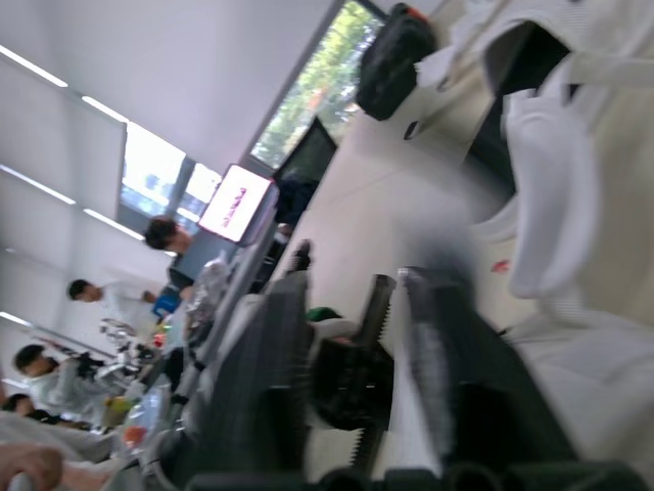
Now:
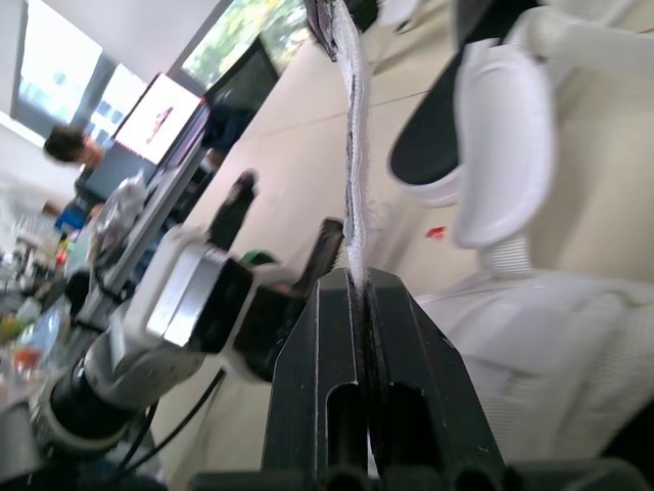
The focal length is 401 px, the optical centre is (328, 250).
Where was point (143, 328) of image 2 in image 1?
hidden
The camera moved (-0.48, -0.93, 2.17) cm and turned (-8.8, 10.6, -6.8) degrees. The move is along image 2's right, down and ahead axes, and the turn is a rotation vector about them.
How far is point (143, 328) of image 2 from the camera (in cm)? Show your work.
In image 1: hidden, so can't triangulate
Depth by eye: about 18.7 cm
